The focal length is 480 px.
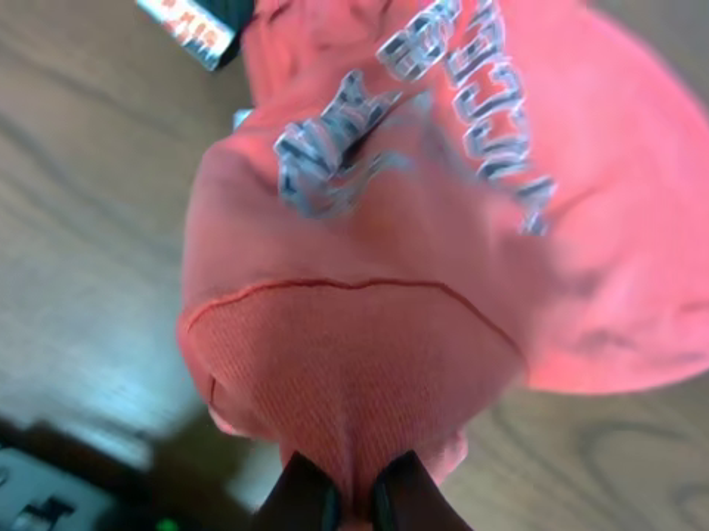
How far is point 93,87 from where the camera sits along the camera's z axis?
0.994 ft

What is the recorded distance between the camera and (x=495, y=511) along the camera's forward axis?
340 millimetres

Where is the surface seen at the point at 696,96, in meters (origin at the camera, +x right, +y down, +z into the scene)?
(0.297, -0.147, 0.413)

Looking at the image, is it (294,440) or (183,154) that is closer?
(294,440)

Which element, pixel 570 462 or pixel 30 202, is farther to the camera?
pixel 570 462

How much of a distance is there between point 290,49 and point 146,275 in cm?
17.0

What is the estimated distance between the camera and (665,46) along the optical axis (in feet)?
1.345

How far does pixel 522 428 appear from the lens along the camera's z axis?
1.150 feet

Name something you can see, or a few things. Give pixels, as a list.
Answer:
- ribbed cloth (350, 398)

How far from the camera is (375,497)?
68 mm

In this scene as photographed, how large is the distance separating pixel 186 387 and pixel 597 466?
1.005 ft

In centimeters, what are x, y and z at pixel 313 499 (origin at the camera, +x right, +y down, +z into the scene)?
(-0.5, 3.0, 6.0)

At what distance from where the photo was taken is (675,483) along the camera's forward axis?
37.6 centimetres

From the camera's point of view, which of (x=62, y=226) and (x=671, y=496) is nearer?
(x=62, y=226)

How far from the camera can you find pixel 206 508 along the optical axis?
0.976 feet

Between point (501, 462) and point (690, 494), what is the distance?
0.170 metres

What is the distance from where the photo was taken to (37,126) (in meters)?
0.294

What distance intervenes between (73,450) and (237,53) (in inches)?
10.77
